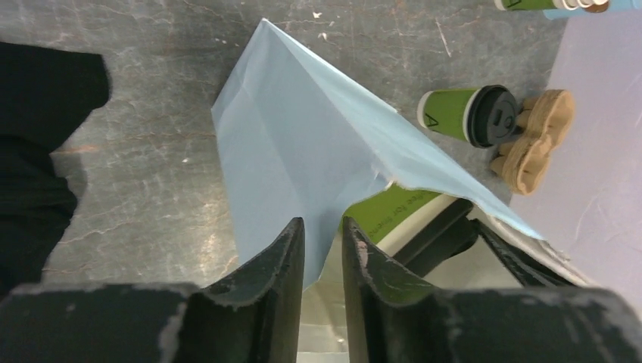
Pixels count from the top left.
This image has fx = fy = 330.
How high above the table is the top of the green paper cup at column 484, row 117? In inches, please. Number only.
4.9
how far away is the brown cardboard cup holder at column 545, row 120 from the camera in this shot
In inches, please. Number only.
24.1
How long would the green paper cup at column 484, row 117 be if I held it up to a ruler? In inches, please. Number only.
5.4
